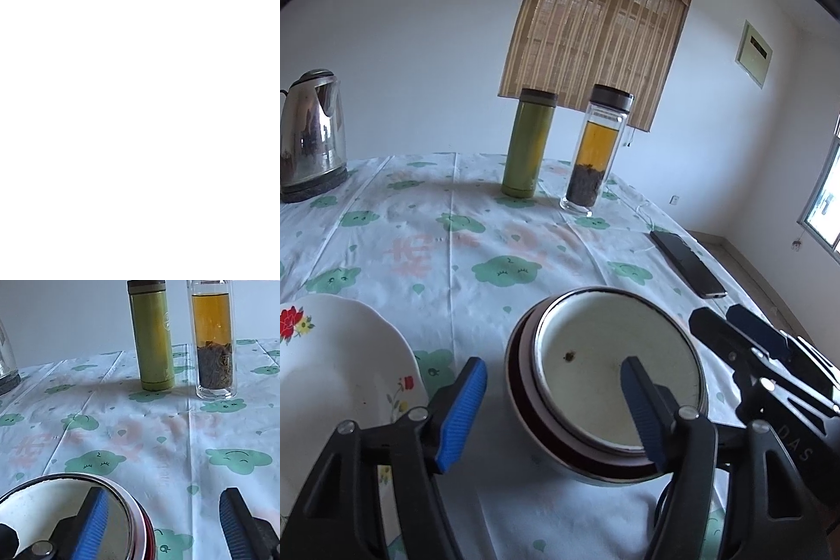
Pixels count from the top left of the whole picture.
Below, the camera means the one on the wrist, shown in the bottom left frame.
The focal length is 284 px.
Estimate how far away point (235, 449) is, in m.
0.303
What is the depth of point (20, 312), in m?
1.690
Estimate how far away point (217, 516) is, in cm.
22.3
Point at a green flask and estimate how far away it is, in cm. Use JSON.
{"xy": [152, 334], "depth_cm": 42.9}
